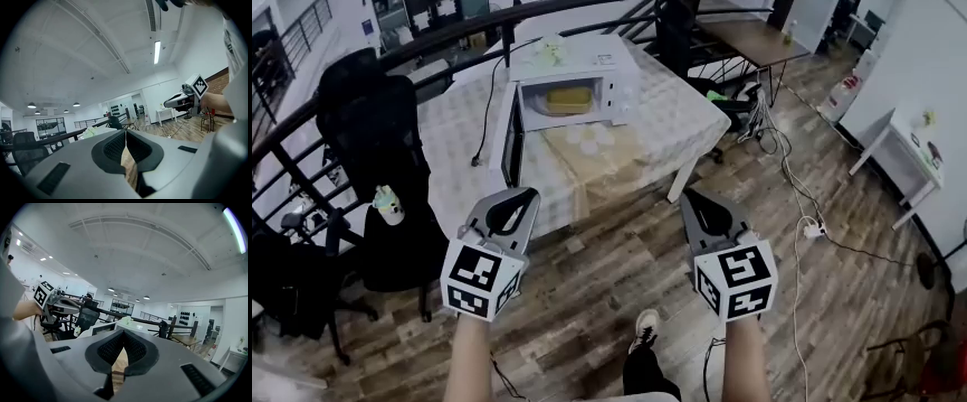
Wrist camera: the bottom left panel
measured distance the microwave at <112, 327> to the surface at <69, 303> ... 59.6 cm.
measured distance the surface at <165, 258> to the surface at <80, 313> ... 345.4 cm.
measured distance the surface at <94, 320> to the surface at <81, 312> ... 38.1 cm.
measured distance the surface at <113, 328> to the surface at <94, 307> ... 60.7 cm.
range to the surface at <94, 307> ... 111.0 cm.
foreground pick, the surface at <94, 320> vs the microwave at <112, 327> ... The microwave at <112, 327>.
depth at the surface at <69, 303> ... 21.0 cm.
